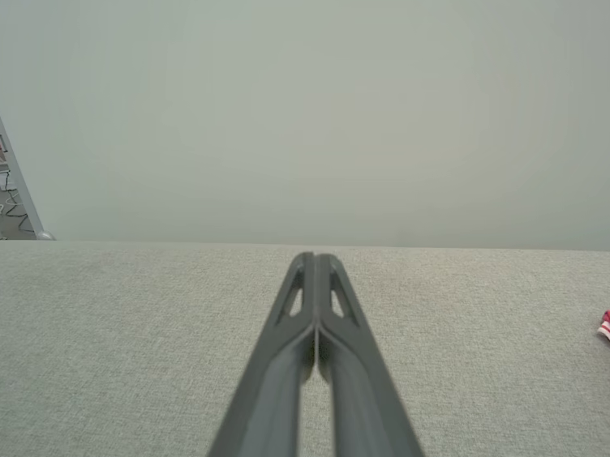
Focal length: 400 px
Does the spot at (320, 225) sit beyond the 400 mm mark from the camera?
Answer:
yes
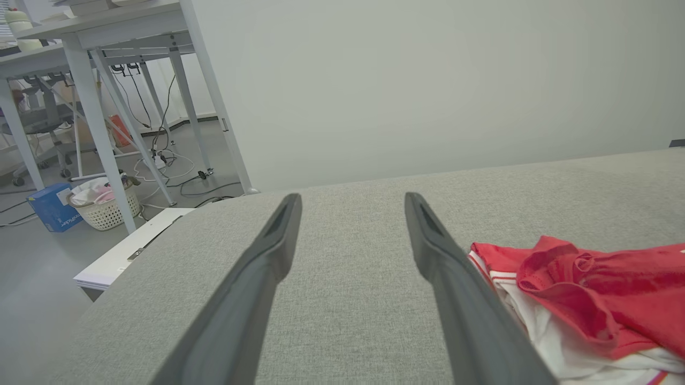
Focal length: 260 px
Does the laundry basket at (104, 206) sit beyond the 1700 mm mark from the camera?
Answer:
no
